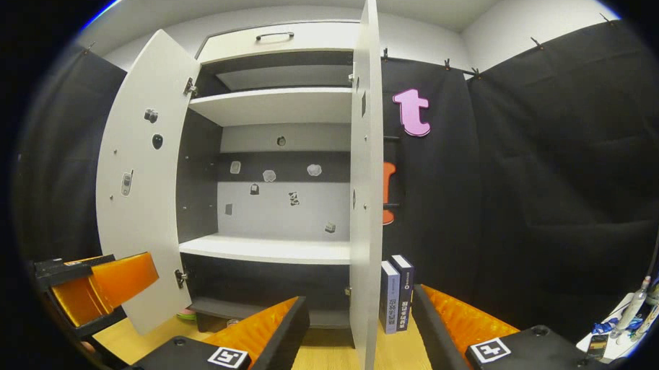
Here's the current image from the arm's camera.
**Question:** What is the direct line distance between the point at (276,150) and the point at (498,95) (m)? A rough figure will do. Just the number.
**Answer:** 1.13

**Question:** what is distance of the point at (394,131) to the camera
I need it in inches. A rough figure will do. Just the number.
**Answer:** 40

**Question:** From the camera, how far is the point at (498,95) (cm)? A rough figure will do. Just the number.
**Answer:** 87

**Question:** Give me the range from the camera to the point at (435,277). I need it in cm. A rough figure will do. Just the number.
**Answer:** 95

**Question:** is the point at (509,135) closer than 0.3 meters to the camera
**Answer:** no

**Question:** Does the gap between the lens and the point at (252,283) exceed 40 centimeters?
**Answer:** yes

